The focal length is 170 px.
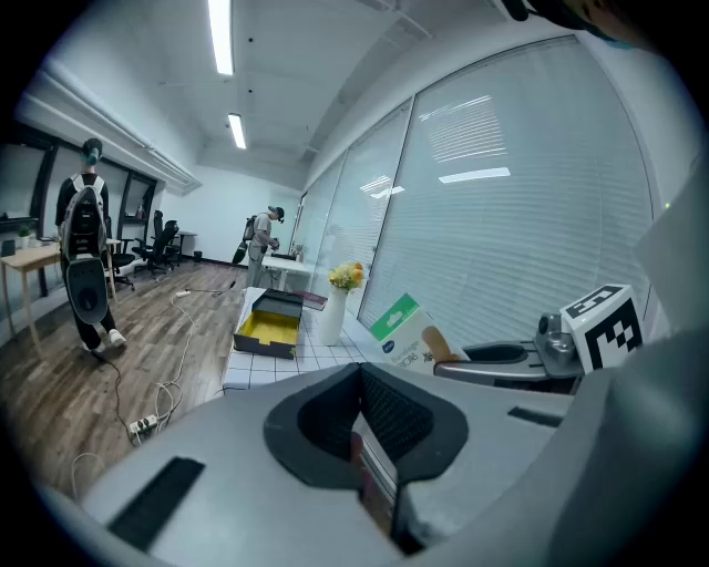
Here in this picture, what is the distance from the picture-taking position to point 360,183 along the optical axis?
129.4cm

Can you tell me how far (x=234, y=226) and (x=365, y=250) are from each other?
433.3 cm

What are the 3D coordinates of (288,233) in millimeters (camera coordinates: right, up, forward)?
(-1883, 1399, 4414)

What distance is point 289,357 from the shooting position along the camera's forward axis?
483 millimetres

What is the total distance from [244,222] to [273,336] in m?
4.51

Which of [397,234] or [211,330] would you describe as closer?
[397,234]

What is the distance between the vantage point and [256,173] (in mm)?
3630

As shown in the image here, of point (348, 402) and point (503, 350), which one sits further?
point (503, 350)

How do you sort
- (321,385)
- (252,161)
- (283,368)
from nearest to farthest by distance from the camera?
(321,385) < (283,368) < (252,161)

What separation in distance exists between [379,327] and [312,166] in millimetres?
4761

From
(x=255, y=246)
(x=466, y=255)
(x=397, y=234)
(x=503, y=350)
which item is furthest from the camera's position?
(x=255, y=246)

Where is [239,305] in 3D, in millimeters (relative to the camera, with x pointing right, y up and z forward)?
(-1743, -336, 2218)

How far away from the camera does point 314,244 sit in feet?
7.23

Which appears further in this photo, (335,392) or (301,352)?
(301,352)

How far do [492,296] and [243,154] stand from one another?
18.559 ft

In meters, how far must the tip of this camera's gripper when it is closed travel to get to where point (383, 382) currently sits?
0.03

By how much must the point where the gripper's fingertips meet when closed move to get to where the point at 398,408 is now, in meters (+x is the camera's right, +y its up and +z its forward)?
(0.012, -0.007, -0.042)

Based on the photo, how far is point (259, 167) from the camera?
3.62 m

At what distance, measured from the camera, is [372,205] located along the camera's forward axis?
1069 mm

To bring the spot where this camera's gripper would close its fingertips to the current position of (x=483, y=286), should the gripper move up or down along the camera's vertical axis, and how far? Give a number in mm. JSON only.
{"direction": "up", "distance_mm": 42}

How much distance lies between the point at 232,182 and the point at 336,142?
122.29 inches

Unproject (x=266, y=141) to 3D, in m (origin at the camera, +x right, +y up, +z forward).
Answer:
(-2.268, 3.609, 3.197)

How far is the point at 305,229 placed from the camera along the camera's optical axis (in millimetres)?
2953

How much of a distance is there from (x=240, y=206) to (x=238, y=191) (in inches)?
16.85

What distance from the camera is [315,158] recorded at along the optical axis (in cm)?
364.5

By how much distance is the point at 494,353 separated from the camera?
14.9cm

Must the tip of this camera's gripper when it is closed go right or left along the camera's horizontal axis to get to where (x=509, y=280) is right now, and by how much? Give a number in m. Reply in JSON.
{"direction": "right", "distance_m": 0.457}
